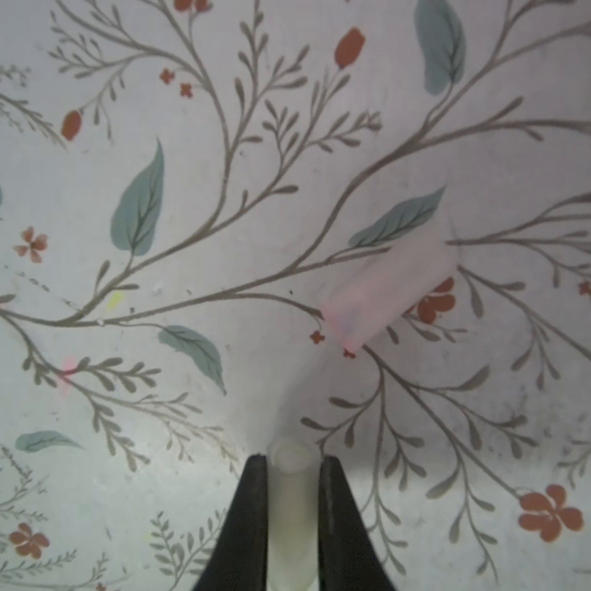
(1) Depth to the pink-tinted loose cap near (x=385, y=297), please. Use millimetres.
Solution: 98mm or so.
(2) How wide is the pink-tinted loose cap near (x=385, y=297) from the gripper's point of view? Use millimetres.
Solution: Somewhere near 17mm.
